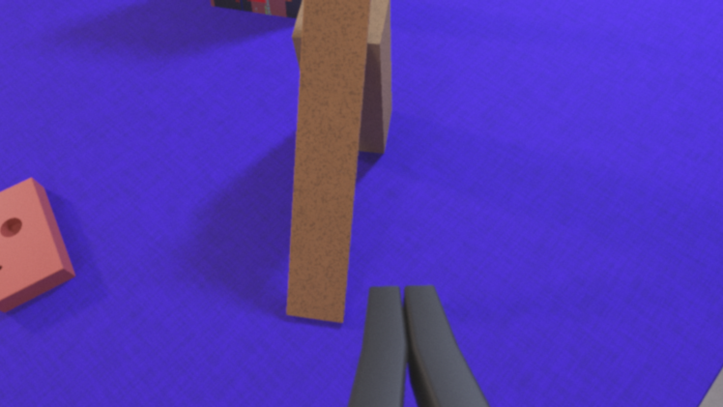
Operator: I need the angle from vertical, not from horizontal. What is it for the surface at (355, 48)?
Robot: 50 degrees
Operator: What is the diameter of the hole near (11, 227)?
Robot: 17 millimetres
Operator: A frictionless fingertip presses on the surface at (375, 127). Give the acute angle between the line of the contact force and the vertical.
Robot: 90 degrees
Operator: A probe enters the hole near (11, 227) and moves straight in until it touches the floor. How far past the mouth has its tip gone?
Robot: 9 millimetres
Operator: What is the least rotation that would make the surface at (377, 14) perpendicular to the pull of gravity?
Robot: 0 degrees
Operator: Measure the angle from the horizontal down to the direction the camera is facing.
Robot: 61 degrees
